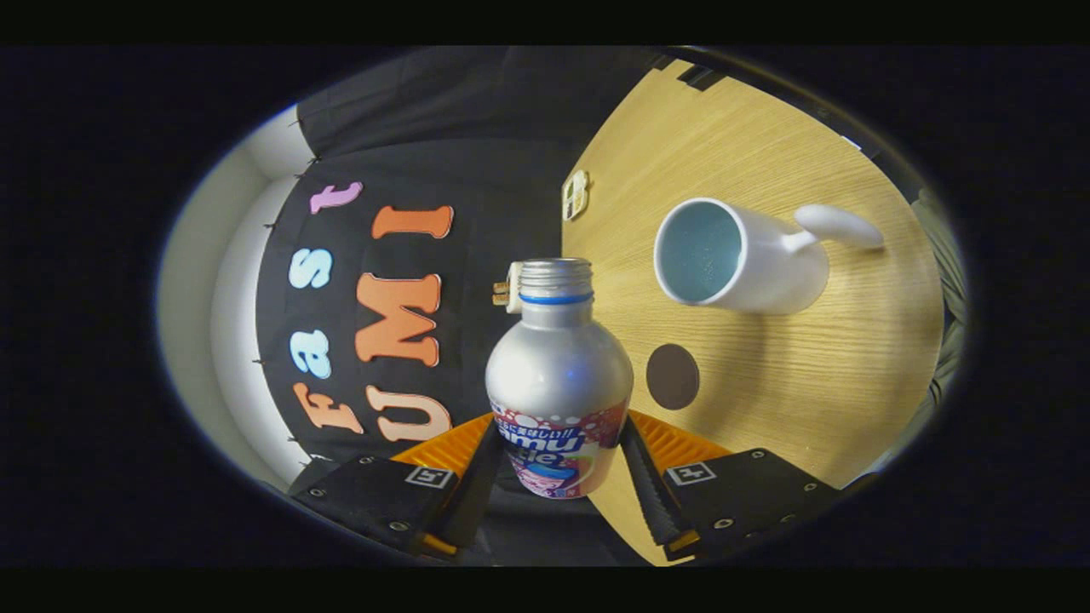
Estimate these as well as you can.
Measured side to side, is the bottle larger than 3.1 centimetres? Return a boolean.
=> true
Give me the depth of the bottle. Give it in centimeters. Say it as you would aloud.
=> ten centimetres
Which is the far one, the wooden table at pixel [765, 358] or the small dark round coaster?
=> the small dark round coaster
